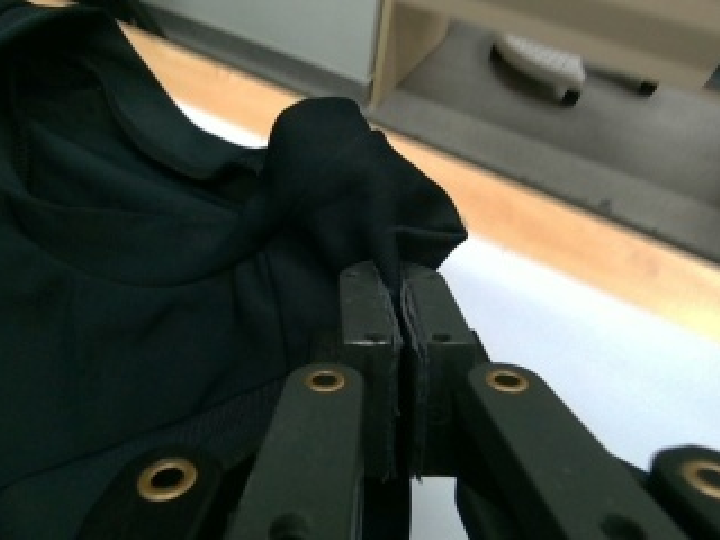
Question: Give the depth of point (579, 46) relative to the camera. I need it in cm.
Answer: 118.4 cm

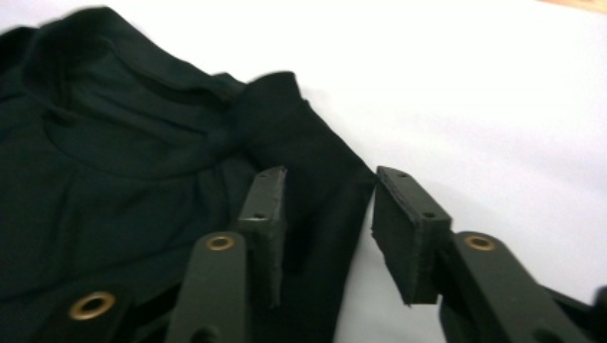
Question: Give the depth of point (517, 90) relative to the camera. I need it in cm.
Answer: 16.0 cm

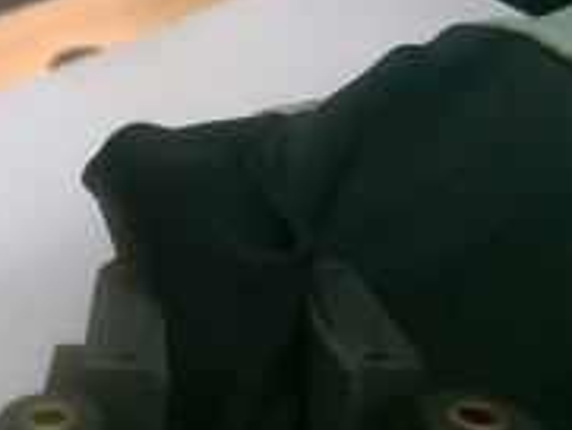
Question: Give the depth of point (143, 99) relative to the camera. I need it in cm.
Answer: 36.7 cm

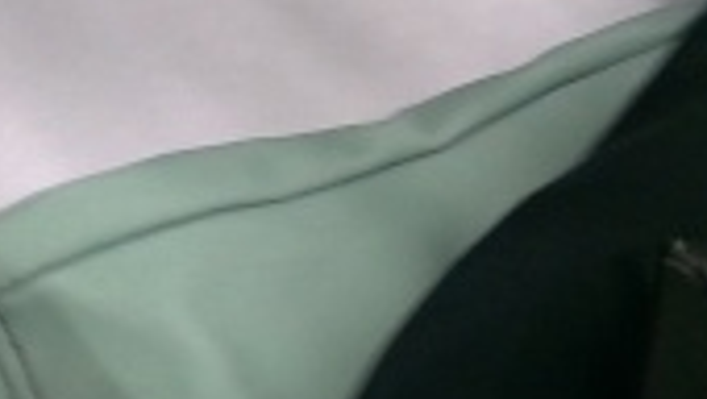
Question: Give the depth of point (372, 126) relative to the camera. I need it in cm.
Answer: 14.4 cm

